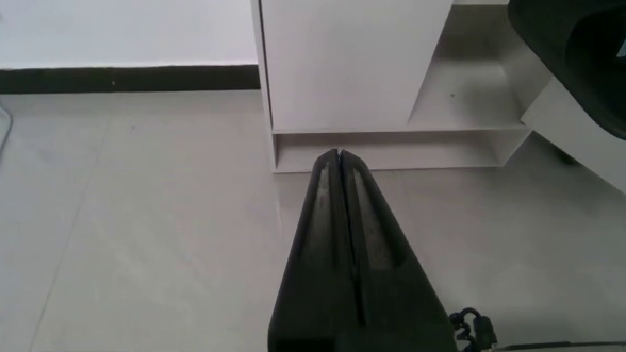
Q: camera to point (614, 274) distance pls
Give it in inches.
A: Approx. 24.1 in.
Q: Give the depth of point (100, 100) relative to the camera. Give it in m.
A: Approx. 0.764 m.
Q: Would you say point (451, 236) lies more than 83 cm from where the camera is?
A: No.
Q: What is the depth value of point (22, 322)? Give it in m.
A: Approx. 0.515 m.
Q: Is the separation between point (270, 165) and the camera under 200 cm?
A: Yes.
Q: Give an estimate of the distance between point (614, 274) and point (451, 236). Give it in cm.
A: Approx. 28.7 cm.
